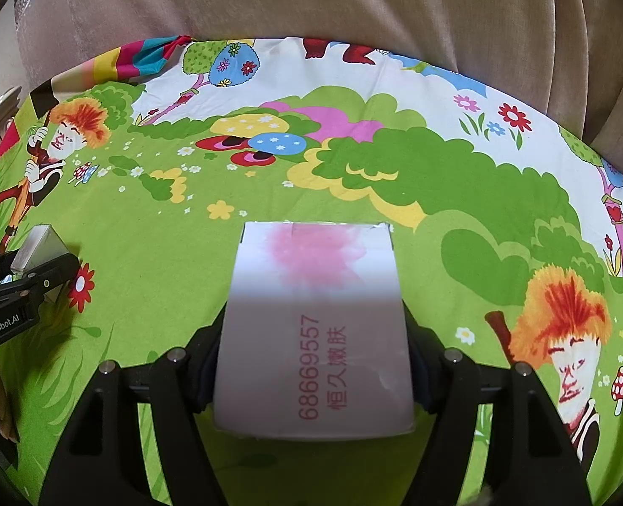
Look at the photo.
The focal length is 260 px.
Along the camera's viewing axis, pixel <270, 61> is 28.8 cm out.
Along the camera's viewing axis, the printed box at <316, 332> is 8.5 cm out.
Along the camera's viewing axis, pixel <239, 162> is 20.1 cm out.
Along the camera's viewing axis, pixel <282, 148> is 21.1 cm out.
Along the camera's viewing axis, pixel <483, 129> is 20.0 cm out.
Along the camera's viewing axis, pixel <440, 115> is 21.5 cm out.
